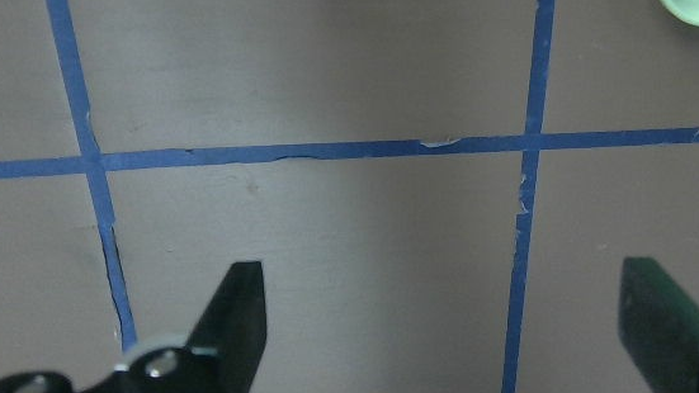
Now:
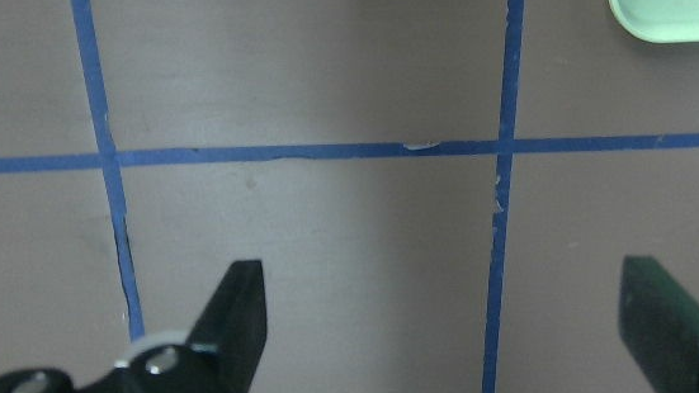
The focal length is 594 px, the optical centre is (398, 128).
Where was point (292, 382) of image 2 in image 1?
out of view
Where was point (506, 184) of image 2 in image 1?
[532, 183]
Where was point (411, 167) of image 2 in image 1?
[429, 167]
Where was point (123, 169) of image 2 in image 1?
[110, 173]
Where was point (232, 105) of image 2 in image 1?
[230, 101]
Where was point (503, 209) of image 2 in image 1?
[527, 211]
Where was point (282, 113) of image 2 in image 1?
[285, 109]
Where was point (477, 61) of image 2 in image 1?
[504, 49]
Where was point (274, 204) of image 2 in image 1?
[278, 209]
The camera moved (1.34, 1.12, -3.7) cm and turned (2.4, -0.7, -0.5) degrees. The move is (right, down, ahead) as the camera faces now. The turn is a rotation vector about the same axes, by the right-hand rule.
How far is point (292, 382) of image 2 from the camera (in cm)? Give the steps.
In image 1: out of view, so can't triangulate
Depth by eye ~ 41.2 cm
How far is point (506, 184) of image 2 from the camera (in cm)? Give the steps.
In image 1: (532, 183)
Lens distortion: small
Without the rotation = (532, 183) rotated by (-2.4, 0.7, 0.5) degrees = (540, 210)
Shift in x = 540 - 506 = 34 px
Pixels from centre = 540 - 398 = 142 px
Depth = (focal length * move right - pixels from centre * move ahead) / shift = (594 * 1.34 - 142 * (-3.7)) / 34 = (795.96 - (-525.4)) / 34 = 1321.36 / 34 = 38.9 cm
